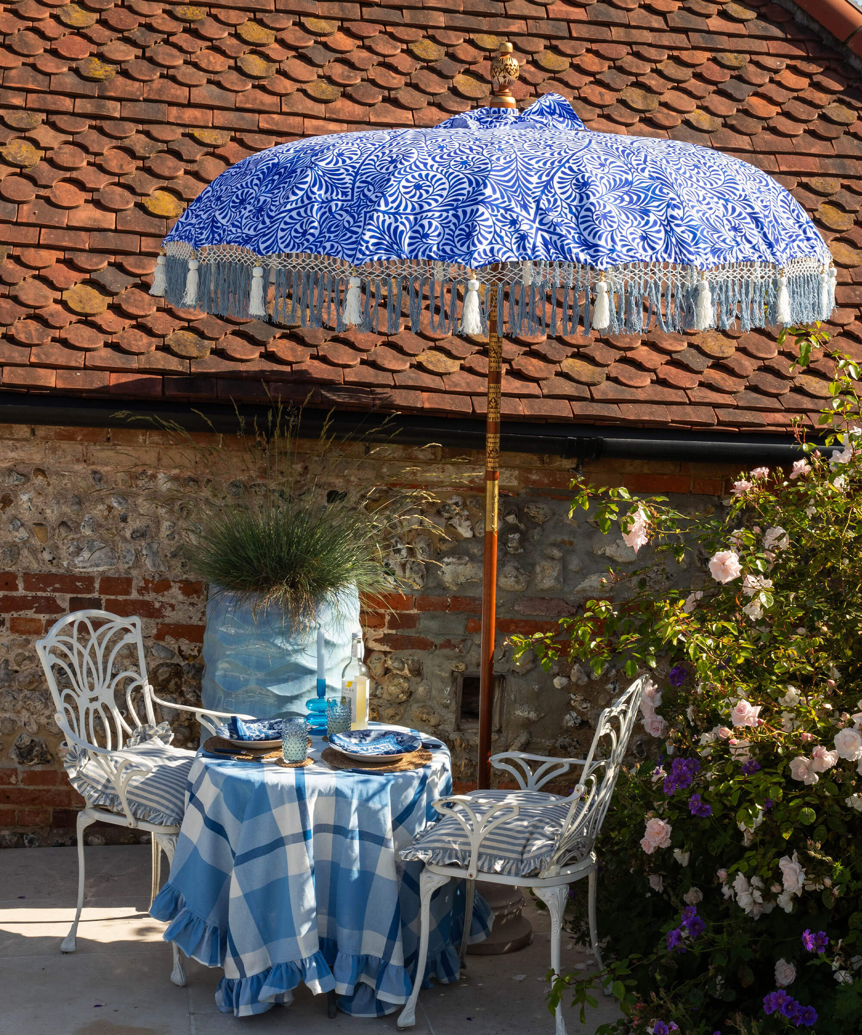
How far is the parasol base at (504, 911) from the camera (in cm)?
429.7
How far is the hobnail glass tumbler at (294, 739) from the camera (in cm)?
376.4
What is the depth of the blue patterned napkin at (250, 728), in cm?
391.8
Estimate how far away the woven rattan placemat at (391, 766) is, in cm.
381.2
